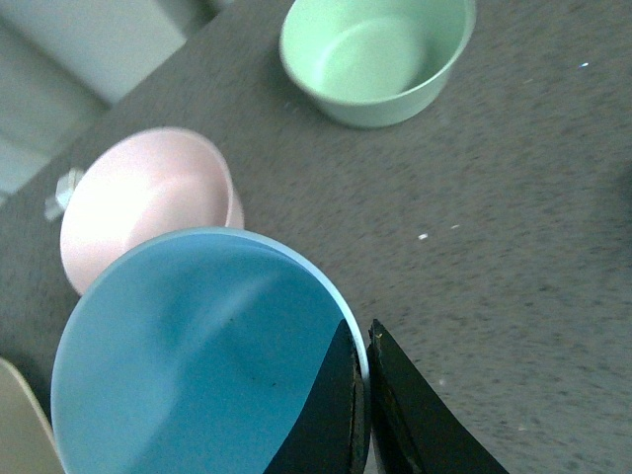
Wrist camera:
camera range to the pink bowl = 28.3 cm
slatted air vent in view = NO
